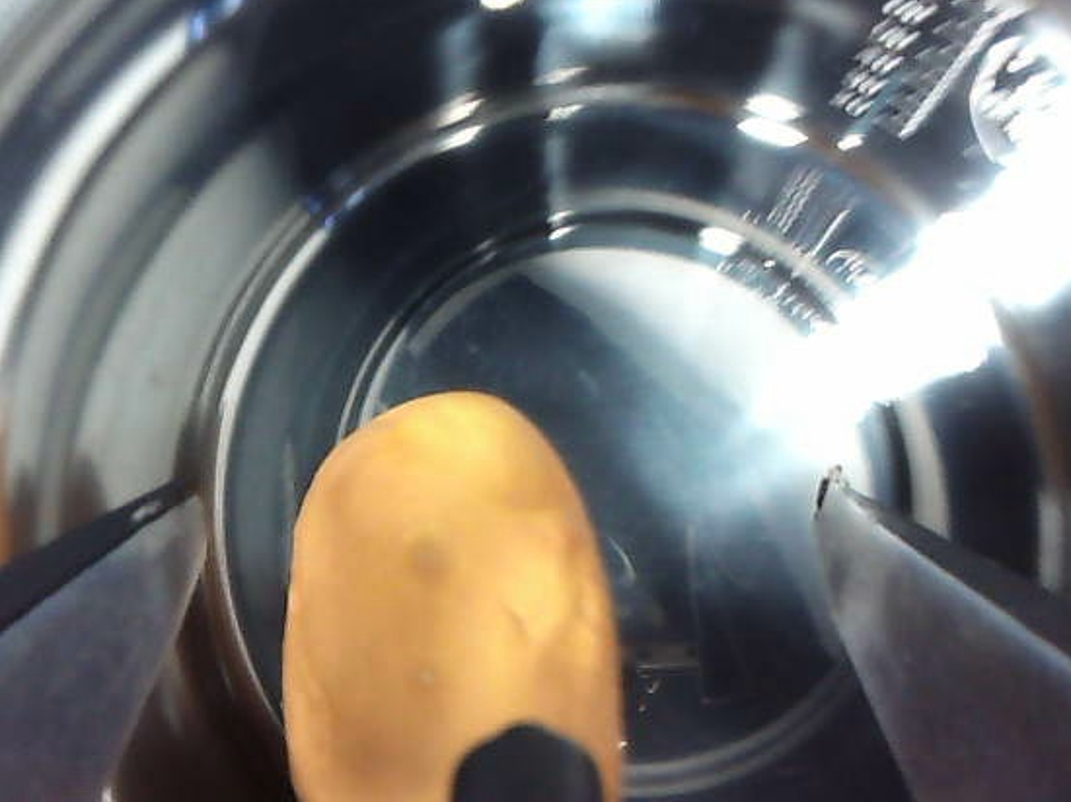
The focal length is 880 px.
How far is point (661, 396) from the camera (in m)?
0.236
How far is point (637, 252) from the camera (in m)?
0.247
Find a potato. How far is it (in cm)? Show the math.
Pixel: (448, 598)
Edges: (289, 596), (612, 596)
Size in pixels = 612 − 289 = 323 px
Physical size ≈ 5.5 cm
Distance from the camera = focal length × physical size / size in pixels = 880 × 5.5 / 323 = 15.0 cm
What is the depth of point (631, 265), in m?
0.246
